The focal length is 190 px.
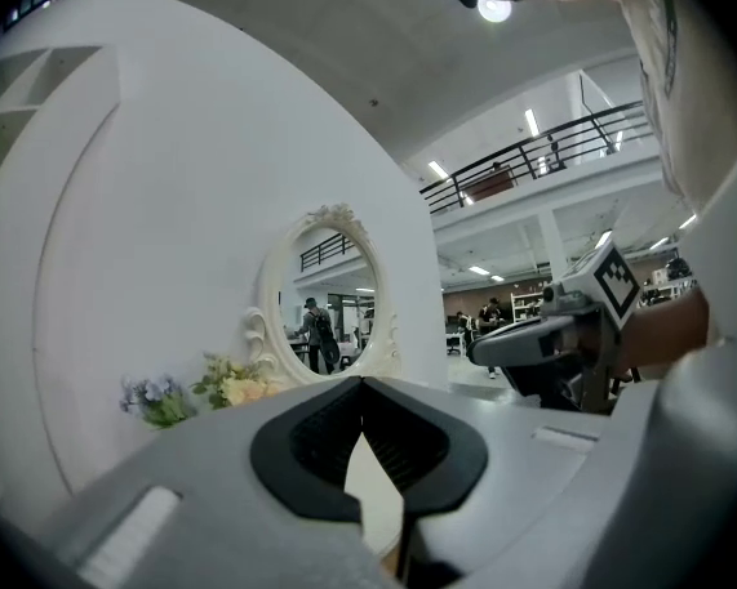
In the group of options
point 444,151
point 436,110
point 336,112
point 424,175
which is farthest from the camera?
point 424,175

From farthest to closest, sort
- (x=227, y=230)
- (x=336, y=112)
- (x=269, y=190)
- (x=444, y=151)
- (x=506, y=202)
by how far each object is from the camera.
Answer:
(x=444, y=151) > (x=506, y=202) > (x=336, y=112) > (x=269, y=190) > (x=227, y=230)

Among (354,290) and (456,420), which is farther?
(354,290)

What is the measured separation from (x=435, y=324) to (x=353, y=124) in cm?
148.2

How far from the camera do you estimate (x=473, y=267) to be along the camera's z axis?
5471 millimetres

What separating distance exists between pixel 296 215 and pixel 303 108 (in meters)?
0.734

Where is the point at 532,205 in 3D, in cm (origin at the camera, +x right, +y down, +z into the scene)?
(263.7, -138.3, 241.9)

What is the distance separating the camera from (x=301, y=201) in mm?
704

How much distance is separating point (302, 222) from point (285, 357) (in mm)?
470

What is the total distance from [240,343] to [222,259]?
0.258 meters

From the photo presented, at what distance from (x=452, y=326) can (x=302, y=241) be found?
6.659m

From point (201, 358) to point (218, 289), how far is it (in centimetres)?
20.4

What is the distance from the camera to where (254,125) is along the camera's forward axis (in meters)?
0.584

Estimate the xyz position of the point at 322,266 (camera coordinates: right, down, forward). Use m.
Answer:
(-0.186, -0.113, 0.759)

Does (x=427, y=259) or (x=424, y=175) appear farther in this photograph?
(x=424, y=175)

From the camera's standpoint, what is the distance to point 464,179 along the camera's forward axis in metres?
3.456

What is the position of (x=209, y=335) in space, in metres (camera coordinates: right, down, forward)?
(-0.441, 0.121, 0.449)

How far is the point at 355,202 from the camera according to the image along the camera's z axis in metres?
0.919

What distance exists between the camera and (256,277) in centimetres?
56.1

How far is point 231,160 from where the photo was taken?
0.524 m

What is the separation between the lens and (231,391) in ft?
1.208

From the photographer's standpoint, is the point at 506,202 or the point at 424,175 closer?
the point at 506,202

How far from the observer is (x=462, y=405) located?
72mm
